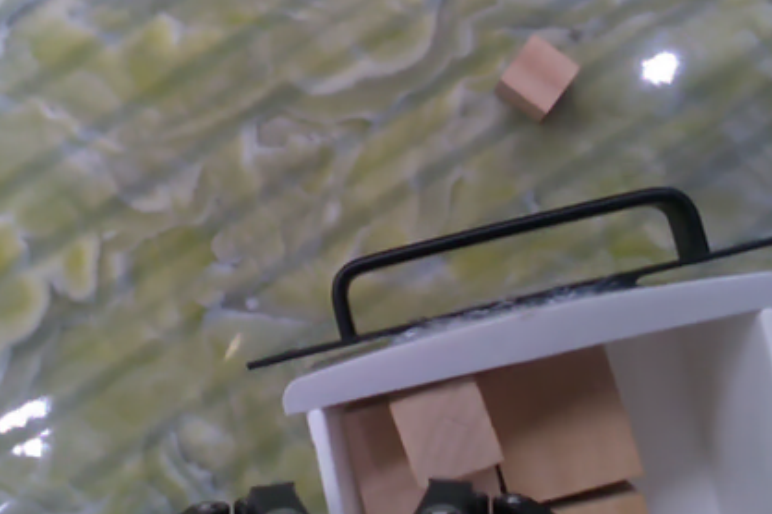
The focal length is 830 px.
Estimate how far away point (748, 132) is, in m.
0.456
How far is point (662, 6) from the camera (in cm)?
45.8
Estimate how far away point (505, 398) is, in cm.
32.9
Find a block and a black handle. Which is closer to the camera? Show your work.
Block: pixel (540, 74), depth ≈ 43.1 cm
Black handle: pixel (665, 198), depth ≈ 32.5 cm
Comparison: 32.5 < 43.1
Closer: black handle
